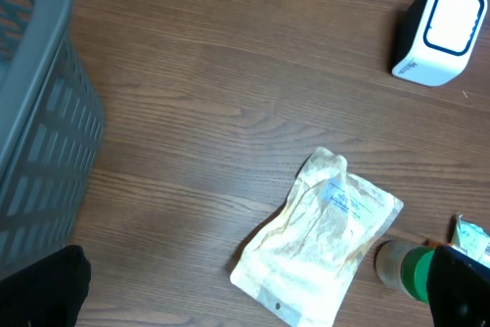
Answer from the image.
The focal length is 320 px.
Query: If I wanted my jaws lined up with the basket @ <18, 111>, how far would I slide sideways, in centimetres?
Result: Roughly 11.2 cm to the left.
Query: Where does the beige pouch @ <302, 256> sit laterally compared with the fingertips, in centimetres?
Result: My estimate is 7.7 cm to the right.
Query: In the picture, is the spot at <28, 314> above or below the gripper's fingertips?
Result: The spot at <28, 314> appears below the gripper's fingertips in the picture.
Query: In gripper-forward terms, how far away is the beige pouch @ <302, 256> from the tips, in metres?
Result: Still 0.240 m.
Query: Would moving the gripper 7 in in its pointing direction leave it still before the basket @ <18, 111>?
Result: no
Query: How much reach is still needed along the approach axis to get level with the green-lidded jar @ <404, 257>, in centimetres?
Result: 21.8 cm more.
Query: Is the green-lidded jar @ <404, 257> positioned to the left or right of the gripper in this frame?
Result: Right, that's it.
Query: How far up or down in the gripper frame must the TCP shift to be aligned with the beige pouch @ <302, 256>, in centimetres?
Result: The gripper should go 23.2 cm down.
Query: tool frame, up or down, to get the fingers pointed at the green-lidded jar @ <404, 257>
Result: Move the gripper down.
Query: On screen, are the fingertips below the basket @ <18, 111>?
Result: Yes.
